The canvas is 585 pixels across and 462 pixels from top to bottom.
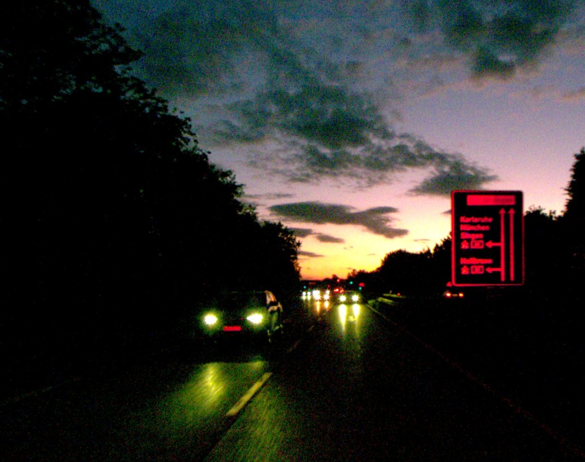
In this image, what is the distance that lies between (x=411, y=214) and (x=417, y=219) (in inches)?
9.9

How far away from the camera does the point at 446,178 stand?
614 inches

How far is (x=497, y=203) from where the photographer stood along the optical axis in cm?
1541

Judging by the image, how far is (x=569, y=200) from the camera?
33.0m

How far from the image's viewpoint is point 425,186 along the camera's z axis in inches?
620

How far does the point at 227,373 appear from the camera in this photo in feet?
31.3

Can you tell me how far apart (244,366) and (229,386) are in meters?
2.11

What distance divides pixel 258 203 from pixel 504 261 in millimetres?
39916

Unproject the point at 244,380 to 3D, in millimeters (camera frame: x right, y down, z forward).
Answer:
(-915, 2827, 8605)

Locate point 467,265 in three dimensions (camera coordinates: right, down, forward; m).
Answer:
(5.96, 1.16, 15.24)

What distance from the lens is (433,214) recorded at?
1572cm

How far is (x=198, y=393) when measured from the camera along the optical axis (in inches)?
304

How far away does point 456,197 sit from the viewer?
15534 millimetres

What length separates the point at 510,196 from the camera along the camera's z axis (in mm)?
15415

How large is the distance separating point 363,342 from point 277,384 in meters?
6.08

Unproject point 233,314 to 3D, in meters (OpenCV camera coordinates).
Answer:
(-1.70, 2.46, 13.61)

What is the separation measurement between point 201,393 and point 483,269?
1103cm
